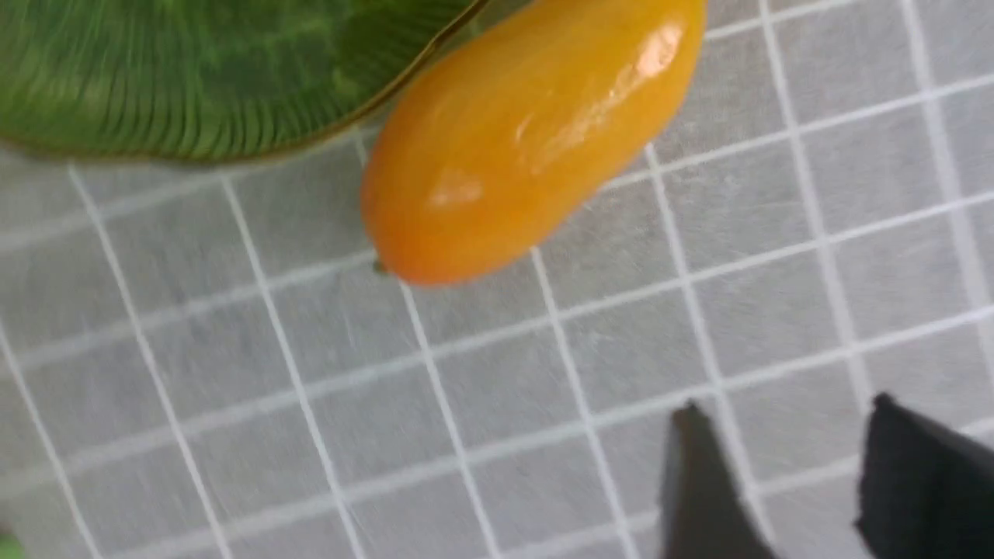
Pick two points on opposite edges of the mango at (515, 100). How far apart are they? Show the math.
True span ≈ 5.4 cm
Edges: (466, 44), (595, 192)
Span in the image = sqrt((595 - 466)^2 + (192 - 44)^2) = 196 px
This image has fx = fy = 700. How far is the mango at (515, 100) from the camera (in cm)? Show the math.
Depth = focal length * true span / span in the image = 700 * 5.4 / 196 = 19.3 cm
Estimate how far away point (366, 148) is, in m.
0.244
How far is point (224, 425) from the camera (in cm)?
26.0
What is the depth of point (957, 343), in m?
0.243
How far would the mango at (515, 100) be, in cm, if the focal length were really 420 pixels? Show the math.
Depth = focal length * true span / span in the image = 420 * 5.4 / 196 = 11.6 cm
